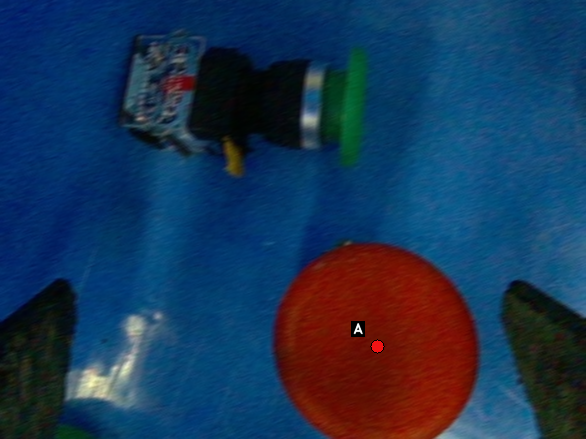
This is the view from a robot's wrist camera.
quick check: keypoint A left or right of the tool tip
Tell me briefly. right
